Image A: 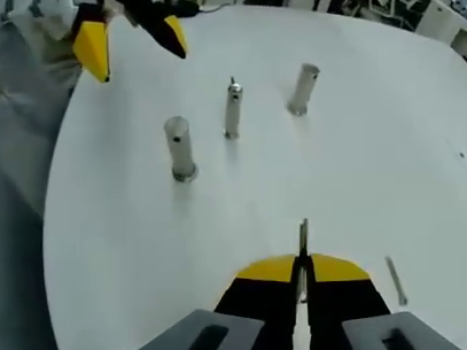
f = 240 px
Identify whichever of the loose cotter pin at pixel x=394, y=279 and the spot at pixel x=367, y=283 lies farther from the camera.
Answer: the loose cotter pin at pixel x=394, y=279
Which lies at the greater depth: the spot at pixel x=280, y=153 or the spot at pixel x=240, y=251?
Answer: the spot at pixel x=280, y=153
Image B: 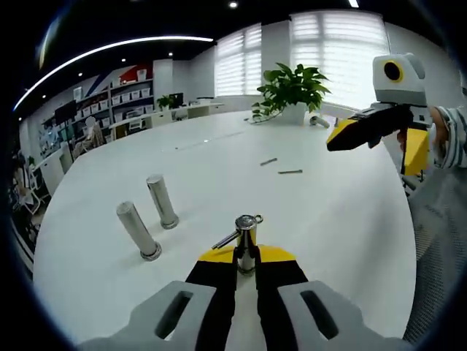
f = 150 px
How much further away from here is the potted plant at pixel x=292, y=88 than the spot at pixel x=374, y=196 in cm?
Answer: 46.7 cm
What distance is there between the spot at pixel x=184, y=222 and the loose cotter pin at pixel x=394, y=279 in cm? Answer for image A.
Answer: 20.3 cm
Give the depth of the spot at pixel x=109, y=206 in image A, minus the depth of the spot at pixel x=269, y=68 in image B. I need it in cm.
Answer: -213.3 cm
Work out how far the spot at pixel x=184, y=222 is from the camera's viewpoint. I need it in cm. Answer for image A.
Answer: 21.2 cm
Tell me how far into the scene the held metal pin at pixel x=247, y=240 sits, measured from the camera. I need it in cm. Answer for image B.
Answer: 9.6 cm
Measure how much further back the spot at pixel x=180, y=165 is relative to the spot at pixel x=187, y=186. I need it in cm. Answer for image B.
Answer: 7.1 cm
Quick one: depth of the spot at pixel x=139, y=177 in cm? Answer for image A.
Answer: 23.1 cm
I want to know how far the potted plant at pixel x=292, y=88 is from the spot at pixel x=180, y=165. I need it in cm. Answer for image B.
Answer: 69.5 cm
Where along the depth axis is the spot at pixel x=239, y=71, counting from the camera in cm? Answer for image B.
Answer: 290.8 cm
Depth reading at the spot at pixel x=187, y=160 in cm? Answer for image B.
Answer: 34.8 cm
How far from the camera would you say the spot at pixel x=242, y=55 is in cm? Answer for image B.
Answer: 266.9 cm
